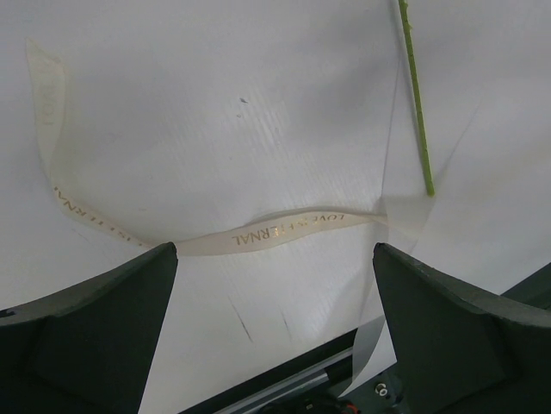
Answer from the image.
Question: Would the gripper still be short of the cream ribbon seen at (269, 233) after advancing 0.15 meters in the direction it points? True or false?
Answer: false

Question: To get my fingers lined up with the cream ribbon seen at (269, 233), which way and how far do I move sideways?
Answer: left by 0.007 meters

